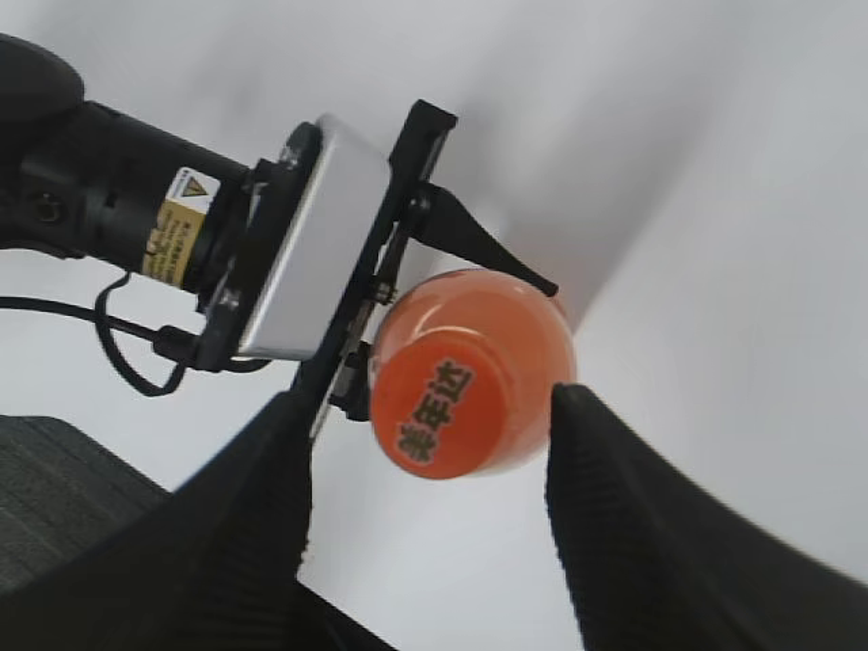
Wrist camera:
Question: Sideways move to line up with the orange cap located at (438,399), please. Give it in cm.
Answer: right 0.2 cm

Question: Needed: the hand-frame displacement taking the fingertips to the bottle located at (471,356). Give it in cm.
Answer: right 0.9 cm / up 0.8 cm / forward 1.7 cm

Question: What forward distance along the approach axis separates the fingertips from the orange cap located at (438,399) (cm)?
Answer: 1.3 cm

